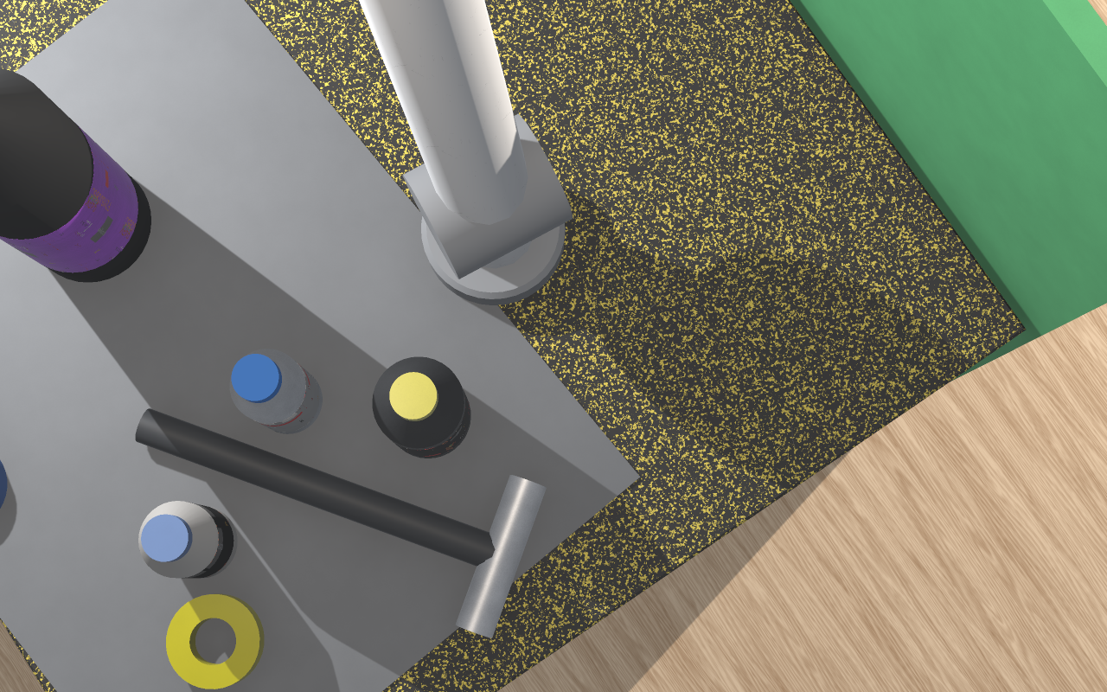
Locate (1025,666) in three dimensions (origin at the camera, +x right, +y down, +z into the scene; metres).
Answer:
(0.509, 0.346, 1.839)

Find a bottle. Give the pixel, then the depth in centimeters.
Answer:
[275, 391], 107.7 centimeters

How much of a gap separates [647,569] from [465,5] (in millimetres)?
506

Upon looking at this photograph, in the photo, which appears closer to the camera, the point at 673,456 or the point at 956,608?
the point at 673,456

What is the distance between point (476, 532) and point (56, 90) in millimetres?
446

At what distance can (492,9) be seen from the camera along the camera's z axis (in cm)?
125.1

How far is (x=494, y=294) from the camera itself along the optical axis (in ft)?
3.892

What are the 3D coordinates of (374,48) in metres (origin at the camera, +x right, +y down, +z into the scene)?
(-0.131, -0.217, 1.247)

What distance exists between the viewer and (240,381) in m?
1.073

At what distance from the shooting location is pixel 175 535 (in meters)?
1.082

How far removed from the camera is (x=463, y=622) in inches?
45.88

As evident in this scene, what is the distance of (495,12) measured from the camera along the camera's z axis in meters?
1.251

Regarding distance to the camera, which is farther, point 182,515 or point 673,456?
point 673,456

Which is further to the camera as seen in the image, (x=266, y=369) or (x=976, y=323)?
(x=976, y=323)

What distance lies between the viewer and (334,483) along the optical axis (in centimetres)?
117.9

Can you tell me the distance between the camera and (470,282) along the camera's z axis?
3.892ft

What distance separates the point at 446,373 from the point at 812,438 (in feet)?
0.901

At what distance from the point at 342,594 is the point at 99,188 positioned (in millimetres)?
326
